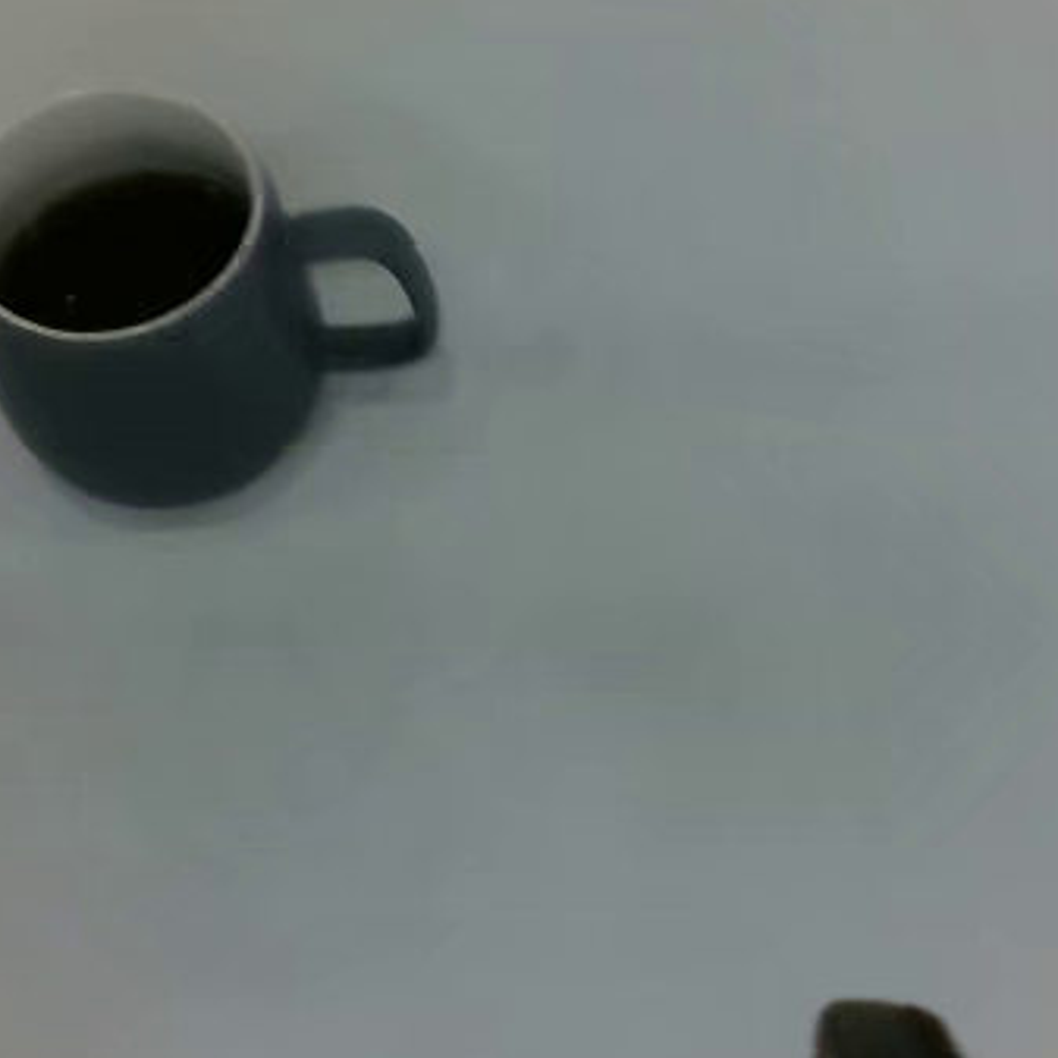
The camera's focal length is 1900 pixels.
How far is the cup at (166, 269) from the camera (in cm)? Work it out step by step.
Real size ~ 11.7 cm
Endpoints: (47, 106), (291, 441)
Size in the image = sqrt((291 - 47)**2 + (441 - 106)**2) = 414 px
Distance = focal length * real size / size in the image = 1900 * 11.7 / 414 = 53.7 cm
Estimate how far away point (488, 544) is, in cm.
52.8
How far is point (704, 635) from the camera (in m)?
0.515
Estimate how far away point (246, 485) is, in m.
0.538
